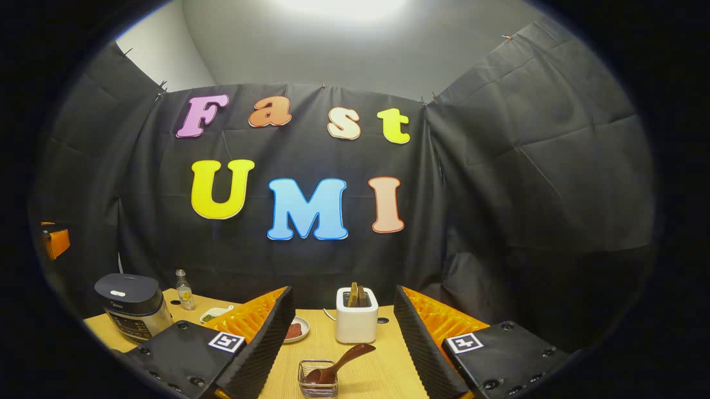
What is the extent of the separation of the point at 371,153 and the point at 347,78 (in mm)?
1949

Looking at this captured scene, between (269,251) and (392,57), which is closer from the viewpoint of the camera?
(269,251)

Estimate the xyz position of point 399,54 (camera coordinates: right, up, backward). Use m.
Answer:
(0.529, 1.898, -1.761)

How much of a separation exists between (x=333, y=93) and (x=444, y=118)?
2.257 ft

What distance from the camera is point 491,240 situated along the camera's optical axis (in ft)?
2.252

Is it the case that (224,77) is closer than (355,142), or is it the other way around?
(355,142)

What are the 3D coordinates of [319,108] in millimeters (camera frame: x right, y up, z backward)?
(-198, 591, -1064)

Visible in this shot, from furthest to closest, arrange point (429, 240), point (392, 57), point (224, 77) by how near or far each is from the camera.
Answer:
1. point (224, 77)
2. point (392, 57)
3. point (429, 240)

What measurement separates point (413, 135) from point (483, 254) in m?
0.848

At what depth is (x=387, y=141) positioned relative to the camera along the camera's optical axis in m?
1.109

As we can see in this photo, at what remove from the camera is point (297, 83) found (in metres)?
1.085

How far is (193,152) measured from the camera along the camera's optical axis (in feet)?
2.657

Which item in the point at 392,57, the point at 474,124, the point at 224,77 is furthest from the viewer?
the point at 224,77

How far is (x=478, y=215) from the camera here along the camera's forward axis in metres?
0.775

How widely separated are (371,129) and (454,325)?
3.802ft

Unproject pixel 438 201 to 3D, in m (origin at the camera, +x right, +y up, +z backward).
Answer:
(0.424, -0.010, -0.993)

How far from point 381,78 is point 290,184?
2.232 m

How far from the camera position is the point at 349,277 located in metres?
0.896

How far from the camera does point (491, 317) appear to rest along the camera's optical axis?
55.6cm

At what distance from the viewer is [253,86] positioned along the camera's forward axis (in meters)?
0.995

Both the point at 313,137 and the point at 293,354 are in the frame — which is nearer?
the point at 293,354

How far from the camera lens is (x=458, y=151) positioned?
0.902 metres

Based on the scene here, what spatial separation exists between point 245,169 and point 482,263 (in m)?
1.177
